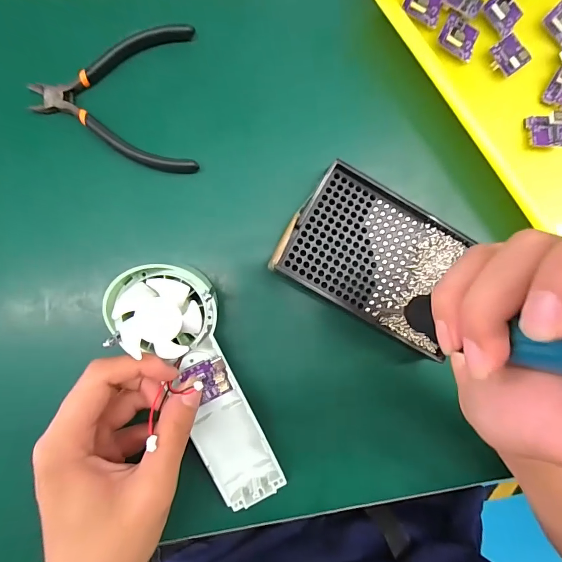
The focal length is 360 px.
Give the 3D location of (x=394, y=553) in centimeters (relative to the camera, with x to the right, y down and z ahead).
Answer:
(10.4, 25.1, 32.7)

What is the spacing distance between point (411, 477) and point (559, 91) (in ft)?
1.045

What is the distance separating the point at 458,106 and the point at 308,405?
0.247 meters

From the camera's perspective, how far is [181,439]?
207mm

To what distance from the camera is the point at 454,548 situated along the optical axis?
0.329m

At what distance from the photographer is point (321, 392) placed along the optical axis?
0.288m

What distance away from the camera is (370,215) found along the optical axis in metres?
0.258

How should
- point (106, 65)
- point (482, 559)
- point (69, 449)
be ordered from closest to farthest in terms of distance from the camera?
point (69, 449) → point (106, 65) → point (482, 559)

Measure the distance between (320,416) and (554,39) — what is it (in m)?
0.348

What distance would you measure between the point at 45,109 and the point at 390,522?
450 mm

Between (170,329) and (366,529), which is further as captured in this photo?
(366,529)

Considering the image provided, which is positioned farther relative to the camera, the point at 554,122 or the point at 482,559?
the point at 482,559

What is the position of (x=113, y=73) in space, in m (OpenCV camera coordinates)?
(-0.121, -0.150, 0.258)

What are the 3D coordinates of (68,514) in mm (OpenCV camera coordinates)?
(-105, 115, 176)

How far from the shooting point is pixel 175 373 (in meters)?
0.225

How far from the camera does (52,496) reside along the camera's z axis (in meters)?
0.176

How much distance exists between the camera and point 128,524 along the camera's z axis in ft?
0.580

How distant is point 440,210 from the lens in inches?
11.52

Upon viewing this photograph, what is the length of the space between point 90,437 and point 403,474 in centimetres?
22.1

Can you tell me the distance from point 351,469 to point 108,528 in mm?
174

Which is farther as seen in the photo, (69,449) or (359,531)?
(359,531)

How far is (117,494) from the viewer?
0.600ft

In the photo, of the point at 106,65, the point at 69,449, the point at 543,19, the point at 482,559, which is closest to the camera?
the point at 69,449
